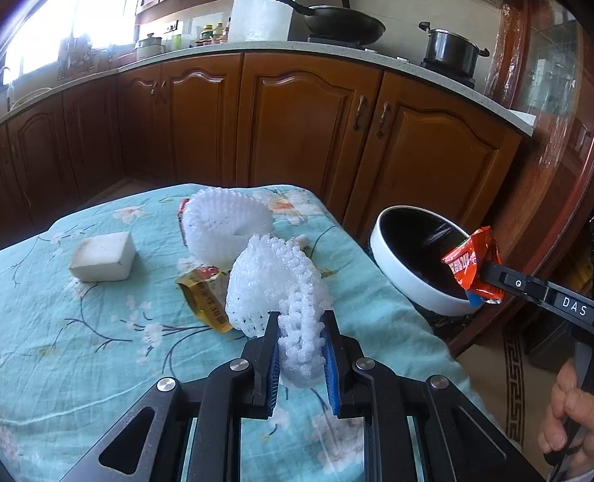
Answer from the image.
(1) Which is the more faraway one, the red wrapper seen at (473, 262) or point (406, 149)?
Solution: The more distant is point (406, 149).
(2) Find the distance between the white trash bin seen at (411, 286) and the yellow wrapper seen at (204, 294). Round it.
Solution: About 0.21 m.
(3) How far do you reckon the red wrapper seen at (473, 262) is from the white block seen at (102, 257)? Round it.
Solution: Roughly 0.35 m.
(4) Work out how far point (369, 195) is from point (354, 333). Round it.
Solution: approx 0.63 m
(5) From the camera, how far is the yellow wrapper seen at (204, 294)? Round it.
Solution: That's 0.19 m.
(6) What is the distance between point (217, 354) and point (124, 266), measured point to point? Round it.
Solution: I get 0.14 m.
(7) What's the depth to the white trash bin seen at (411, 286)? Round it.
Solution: It's roughly 0.25 m from the lens.
